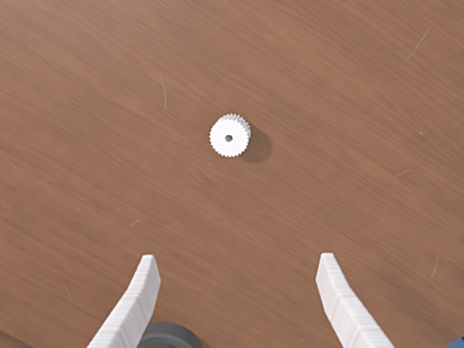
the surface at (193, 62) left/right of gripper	left
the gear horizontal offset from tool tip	left by 0.002 m
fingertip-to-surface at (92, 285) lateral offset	left by 0.187 m
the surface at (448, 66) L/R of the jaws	right
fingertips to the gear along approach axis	0.133 m
